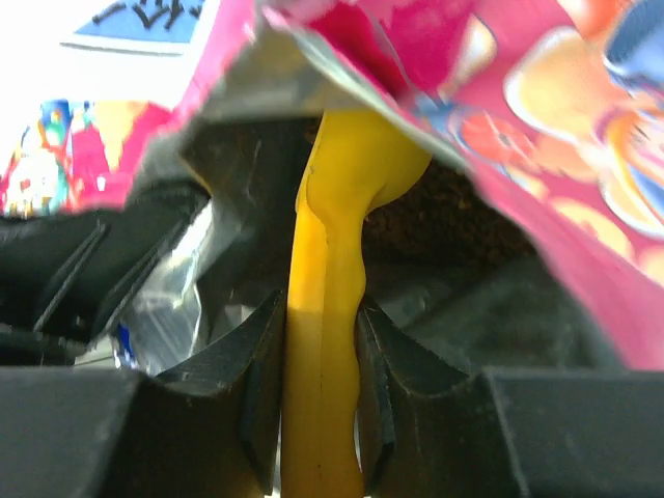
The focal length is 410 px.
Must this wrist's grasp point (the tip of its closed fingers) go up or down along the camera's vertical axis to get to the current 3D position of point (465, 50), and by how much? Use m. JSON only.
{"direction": "up", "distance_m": 0.090}

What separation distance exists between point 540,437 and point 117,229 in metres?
0.158

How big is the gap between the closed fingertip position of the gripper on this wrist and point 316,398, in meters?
0.046

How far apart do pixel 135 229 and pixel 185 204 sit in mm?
21

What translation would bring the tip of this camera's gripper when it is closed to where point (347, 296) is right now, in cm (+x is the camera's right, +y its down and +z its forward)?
(0.8, -0.4, -2.6)

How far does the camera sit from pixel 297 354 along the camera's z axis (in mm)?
114

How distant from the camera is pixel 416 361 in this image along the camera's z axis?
0.269 feet

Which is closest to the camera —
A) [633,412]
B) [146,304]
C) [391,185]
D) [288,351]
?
[633,412]

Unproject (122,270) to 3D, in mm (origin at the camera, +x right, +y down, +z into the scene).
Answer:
(-84, 9, 164)

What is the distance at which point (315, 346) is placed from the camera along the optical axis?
114 mm

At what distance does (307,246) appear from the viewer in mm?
126

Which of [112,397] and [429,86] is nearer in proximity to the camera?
[112,397]

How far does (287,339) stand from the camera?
117 mm

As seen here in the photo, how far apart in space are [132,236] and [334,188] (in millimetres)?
84

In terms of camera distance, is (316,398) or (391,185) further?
(391,185)

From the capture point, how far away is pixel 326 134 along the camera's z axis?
0.442ft

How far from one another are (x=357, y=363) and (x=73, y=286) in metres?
0.119

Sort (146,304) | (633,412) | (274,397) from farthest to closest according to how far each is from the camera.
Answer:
(146,304), (274,397), (633,412)

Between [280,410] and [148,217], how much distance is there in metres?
0.091

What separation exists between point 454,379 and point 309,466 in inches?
2.09

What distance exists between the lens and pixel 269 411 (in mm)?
87

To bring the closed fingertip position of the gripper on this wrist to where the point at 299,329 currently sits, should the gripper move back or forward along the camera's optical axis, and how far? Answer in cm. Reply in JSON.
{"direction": "back", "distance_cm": 3.2}

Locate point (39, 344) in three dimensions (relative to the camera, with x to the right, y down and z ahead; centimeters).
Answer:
(-11.0, 3.7, 15.4)

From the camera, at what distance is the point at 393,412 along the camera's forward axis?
0.200 ft

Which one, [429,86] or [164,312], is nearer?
[429,86]

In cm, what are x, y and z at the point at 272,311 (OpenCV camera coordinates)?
(-1.6, 1.8, 11.5)

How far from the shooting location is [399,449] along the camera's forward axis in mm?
61
